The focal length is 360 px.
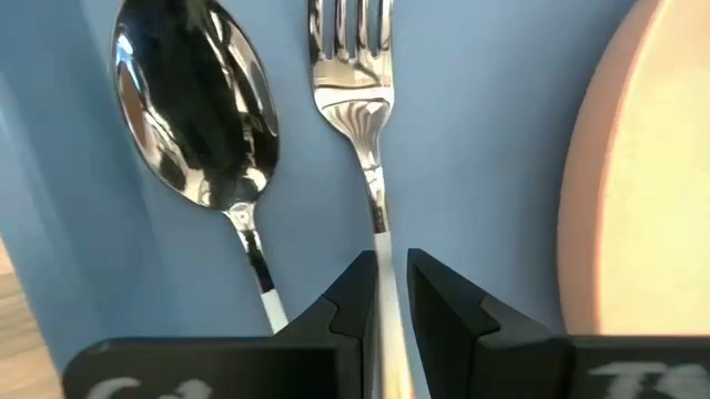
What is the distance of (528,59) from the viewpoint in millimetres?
133

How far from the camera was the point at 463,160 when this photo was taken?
128mm

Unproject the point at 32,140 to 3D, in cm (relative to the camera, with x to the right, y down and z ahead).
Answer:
(-7.1, -1.4, 7.7)

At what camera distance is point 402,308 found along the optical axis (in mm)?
117

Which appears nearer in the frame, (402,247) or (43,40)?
(43,40)

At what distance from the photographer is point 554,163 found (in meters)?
0.140

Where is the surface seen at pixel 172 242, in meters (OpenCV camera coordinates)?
(-0.051, 0.011, 0.099)

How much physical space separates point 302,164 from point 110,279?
58 millimetres

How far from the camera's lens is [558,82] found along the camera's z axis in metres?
0.137

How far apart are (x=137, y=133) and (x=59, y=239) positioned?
0.030 meters

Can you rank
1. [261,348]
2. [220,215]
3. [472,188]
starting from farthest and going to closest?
[472,188] → [220,215] → [261,348]

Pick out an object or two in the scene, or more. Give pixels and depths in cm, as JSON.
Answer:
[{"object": "spoon", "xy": [201, 123], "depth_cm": 9.1}, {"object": "fork", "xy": [353, 78], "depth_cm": 10.4}]

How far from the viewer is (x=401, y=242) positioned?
0.396 feet

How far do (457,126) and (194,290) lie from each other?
0.327 ft

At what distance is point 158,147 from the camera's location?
0.290ft

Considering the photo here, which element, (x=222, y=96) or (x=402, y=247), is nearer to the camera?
(x=222, y=96)

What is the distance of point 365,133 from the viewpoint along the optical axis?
0.106 meters
